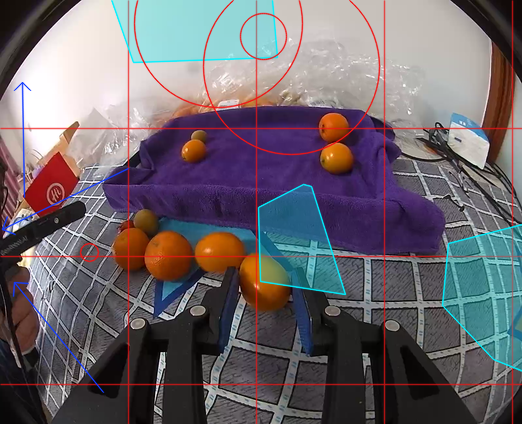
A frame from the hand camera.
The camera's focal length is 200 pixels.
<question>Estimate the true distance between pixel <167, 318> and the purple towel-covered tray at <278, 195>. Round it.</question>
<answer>around 12 centimeters</answer>
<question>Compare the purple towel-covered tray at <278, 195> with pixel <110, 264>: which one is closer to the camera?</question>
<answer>the purple towel-covered tray at <278, 195></answer>
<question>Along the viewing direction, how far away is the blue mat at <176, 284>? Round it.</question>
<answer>around 14 centimeters</answer>
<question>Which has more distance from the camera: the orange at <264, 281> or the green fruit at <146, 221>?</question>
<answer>the green fruit</answer>
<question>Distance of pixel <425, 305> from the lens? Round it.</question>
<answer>around 10 centimeters</answer>
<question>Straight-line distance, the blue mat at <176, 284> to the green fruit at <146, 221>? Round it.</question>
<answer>around 7 centimeters</answer>
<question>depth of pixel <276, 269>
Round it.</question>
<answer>around 11 centimeters</answer>
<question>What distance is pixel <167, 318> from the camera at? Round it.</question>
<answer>around 12 centimeters</answer>
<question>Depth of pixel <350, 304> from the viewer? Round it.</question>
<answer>around 12 centimeters</answer>
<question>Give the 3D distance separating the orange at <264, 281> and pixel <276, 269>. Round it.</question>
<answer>around 1 centimeter</answer>
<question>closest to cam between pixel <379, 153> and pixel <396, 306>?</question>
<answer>pixel <396, 306></answer>
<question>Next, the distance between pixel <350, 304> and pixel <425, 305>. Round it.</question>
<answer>around 6 centimeters</answer>
